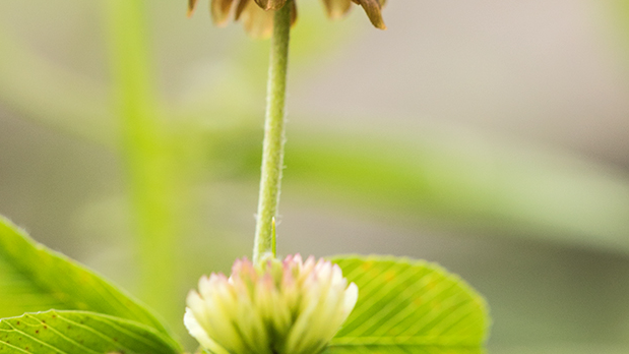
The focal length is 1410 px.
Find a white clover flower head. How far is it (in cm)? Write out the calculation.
Position in the image: (271, 312)
Opposite edges: (186, 327), (357, 297)
Apparent size = √((357 − 186)² + (327 − 297)²) = 174 px
Physical size ≈ 1.1 cm
Distance from the camera = focal length × physical size ÷ apparent size = 1410 × 1.1 ÷ 174 = 8.9 cm
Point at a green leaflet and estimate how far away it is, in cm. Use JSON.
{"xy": [390, 343], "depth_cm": 10.9}
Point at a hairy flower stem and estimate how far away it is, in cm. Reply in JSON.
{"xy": [264, 211], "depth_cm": 9.2}
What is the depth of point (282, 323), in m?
0.085
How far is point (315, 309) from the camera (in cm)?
8.5
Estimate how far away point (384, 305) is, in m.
0.107
